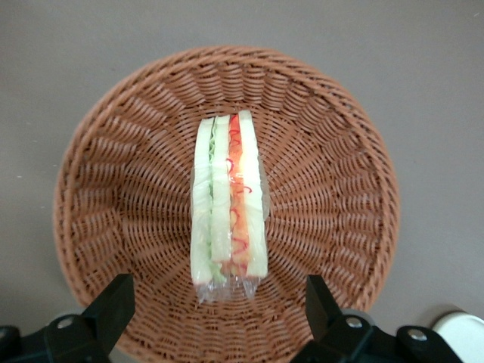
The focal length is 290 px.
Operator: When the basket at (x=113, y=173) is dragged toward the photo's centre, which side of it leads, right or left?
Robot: right
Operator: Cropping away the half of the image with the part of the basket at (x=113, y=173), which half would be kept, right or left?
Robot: right
